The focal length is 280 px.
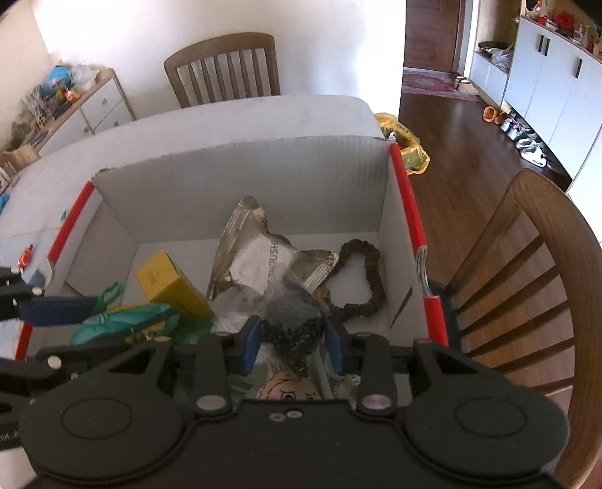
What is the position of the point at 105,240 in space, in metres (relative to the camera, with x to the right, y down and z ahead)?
(-0.190, -0.017, 0.231)

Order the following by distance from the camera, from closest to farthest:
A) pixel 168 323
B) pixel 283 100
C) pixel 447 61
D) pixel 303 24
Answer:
pixel 168 323 → pixel 283 100 → pixel 303 24 → pixel 447 61

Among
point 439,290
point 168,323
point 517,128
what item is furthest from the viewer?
point 517,128

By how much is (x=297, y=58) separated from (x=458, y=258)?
107.0 centimetres

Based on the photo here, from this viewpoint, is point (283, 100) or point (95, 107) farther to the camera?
point (95, 107)

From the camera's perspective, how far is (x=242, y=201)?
23.1cm

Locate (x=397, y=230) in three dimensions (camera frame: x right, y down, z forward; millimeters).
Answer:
(66, -17, 176)

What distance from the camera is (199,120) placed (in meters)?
0.43

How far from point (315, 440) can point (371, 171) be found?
0.633ft

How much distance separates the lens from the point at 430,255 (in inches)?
42.73

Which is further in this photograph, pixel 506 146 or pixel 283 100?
pixel 506 146

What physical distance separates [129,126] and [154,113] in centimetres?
80.4

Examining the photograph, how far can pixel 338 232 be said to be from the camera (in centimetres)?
26.2

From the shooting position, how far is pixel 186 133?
0.42 metres

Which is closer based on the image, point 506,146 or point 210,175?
point 210,175

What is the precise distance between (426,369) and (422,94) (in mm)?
2479

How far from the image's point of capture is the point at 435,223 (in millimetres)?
1174

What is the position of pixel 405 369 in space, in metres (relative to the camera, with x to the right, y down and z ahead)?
(0.038, 0.040, 0.088)

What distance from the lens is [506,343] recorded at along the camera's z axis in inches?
13.99

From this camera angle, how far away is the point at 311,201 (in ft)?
0.77

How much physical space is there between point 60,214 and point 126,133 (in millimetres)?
223

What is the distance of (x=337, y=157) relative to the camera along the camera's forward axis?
0.640ft

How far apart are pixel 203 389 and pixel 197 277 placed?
20.8 cm
